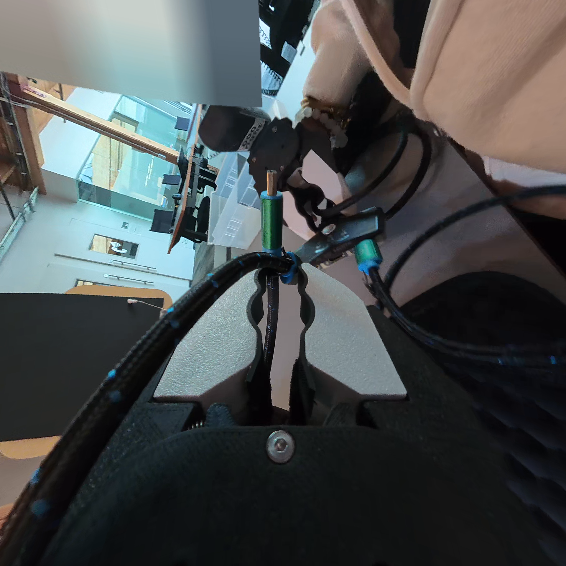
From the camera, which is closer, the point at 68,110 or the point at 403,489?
the point at 403,489

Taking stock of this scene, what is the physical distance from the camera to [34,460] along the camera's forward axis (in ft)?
15.213

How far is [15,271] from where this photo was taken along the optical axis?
382.9 centimetres

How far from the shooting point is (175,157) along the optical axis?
4.359m

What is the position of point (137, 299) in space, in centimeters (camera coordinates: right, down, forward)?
(-36.2, 4.2, 58.9)

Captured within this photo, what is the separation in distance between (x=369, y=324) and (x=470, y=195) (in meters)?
0.184

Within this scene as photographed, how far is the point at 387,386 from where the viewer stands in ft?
0.214

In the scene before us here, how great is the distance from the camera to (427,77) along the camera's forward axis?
0.103m

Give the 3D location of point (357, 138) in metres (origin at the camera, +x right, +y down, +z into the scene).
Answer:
(0.102, -0.196, 0.324)

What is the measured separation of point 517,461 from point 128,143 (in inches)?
213.97

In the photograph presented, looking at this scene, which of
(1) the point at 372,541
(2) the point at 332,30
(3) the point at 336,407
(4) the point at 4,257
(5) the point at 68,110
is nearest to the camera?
(1) the point at 372,541

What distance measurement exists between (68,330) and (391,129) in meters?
0.694

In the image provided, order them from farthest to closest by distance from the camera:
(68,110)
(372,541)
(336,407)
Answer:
1. (68,110)
2. (336,407)
3. (372,541)

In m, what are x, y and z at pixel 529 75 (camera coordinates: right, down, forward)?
(0.087, -0.073, 0.084)

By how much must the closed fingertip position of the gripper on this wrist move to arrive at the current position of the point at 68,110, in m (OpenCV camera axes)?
(-3.255, -2.603, 3.456)

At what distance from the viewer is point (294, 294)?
0.390 m

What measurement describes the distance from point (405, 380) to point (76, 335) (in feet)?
2.155

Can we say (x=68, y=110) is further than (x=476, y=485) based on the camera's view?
Yes

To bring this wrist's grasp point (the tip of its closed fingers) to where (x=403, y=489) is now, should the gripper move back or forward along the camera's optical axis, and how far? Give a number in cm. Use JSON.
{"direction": "back", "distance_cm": 10.0}

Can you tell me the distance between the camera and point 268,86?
10.003ft

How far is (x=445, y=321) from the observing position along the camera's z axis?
175 millimetres

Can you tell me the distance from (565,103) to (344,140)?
0.271 metres

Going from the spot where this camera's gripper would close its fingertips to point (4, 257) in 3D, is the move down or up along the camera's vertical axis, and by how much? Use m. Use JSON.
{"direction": "up", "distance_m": 0.407}

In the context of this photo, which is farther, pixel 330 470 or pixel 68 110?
pixel 68 110

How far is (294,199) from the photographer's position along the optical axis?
10.74 inches

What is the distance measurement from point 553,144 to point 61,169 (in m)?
6.448

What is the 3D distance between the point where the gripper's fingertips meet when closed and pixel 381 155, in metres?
0.240
